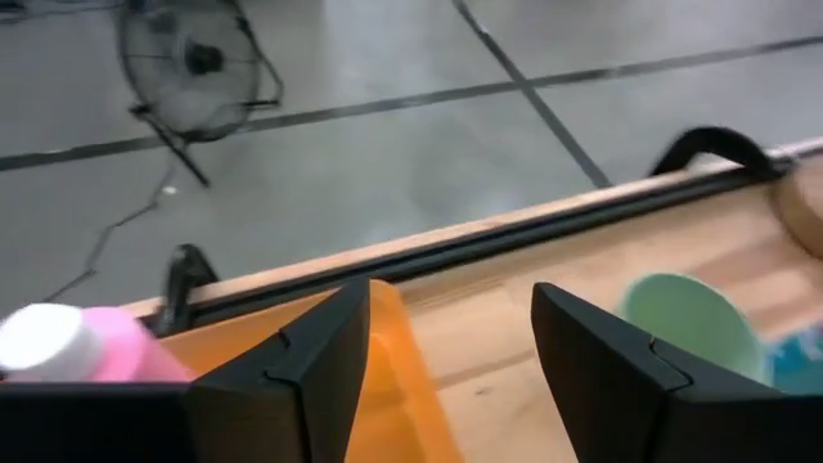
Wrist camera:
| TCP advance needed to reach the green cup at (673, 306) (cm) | 15 |
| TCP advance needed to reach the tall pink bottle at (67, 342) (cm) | 3 |
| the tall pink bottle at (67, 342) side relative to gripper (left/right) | left |
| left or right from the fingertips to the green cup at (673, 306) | right |
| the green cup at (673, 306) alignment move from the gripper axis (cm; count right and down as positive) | (16, 8) |
